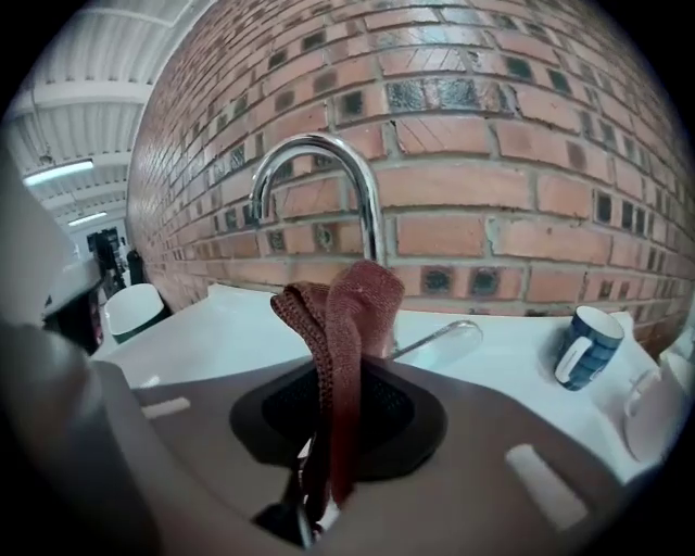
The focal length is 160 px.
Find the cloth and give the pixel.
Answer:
(353,304)

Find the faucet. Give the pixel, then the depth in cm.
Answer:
(318, 144), 12.1 cm

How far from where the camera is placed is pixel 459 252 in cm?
18.2

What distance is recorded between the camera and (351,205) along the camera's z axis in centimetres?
21.4

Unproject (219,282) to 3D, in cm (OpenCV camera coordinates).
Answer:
(-38.3, 2.4, 42.2)

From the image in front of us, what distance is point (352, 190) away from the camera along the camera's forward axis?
20.6 centimetres

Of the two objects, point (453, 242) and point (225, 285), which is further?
point (225, 285)

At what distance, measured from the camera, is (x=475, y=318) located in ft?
0.636

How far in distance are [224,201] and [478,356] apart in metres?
0.543

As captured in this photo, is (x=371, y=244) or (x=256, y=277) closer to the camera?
(x=371, y=244)

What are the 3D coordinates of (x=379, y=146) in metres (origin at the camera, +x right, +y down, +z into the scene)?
(0.041, -0.163, 0.173)

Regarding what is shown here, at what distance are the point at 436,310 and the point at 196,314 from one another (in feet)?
1.788

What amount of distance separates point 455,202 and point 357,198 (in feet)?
0.409

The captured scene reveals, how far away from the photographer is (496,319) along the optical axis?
0.180 metres

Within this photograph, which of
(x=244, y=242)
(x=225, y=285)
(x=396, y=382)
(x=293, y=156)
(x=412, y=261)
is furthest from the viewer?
(x=225, y=285)

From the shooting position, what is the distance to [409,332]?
21.2 cm

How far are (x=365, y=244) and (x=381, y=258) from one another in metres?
0.020

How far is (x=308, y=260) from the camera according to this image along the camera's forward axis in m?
0.271

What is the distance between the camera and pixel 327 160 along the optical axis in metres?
0.202
